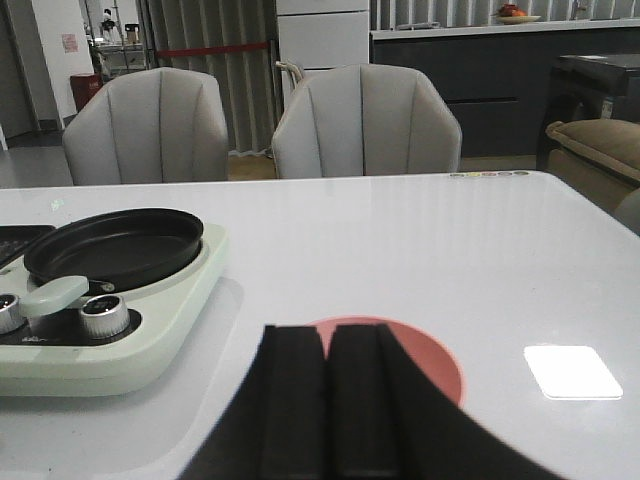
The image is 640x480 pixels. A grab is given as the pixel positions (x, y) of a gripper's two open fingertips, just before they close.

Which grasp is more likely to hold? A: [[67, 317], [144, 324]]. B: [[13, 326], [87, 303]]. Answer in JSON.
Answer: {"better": "A", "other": "misses"}

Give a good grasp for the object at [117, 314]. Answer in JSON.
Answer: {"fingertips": [[67, 332], [142, 308]]}

